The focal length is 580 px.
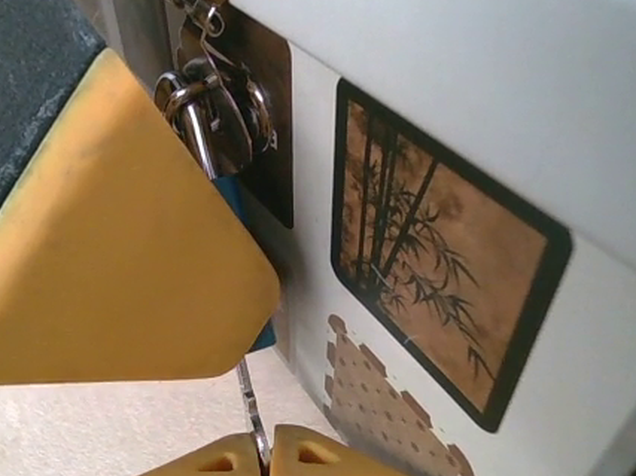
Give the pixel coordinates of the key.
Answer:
(250,408)

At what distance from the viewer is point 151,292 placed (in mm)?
66

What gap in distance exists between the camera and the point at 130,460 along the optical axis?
0.165 metres

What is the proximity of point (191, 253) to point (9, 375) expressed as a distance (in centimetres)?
2.4

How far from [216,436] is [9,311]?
0.391ft

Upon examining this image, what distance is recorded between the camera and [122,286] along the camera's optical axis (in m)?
0.063

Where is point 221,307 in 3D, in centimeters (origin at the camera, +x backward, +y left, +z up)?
(-7.5, 1.3, -0.9)

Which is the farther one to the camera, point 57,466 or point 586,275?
point 57,466

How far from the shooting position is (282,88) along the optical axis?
0.068 meters

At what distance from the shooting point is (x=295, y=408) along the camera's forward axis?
0.163m

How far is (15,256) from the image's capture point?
5.4cm

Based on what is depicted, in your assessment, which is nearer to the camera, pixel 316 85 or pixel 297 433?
pixel 316 85

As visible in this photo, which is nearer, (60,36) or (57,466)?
(60,36)

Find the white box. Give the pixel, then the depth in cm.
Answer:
[566,58], 4.0 cm

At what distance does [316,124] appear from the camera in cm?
6.5

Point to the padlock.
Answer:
[230,192]

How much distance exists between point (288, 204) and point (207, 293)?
0.056ft

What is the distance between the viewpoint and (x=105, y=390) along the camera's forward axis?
0.181 m

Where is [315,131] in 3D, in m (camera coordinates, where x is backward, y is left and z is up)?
(-0.066, 0.000, 0.012)
